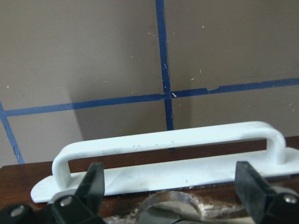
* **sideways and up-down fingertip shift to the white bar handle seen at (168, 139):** left: 0.0 centimetres / up: 1.7 centimetres
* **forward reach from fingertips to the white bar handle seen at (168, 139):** 0.5 centimetres
